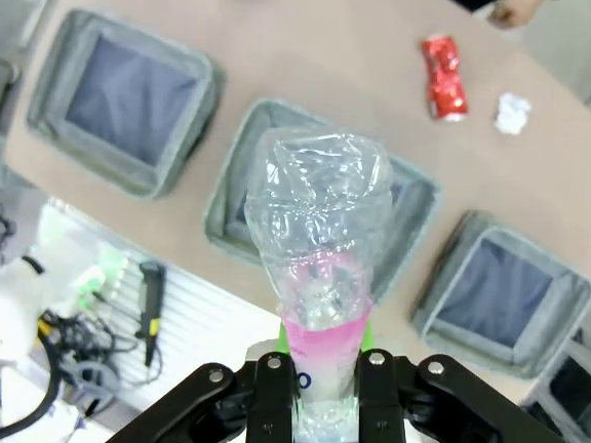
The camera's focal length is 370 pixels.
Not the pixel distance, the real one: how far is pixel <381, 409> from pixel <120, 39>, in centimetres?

About 63 centimetres, straight-line.

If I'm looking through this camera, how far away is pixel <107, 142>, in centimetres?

I'd say 56 centimetres.

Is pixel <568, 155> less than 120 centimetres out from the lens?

Yep.

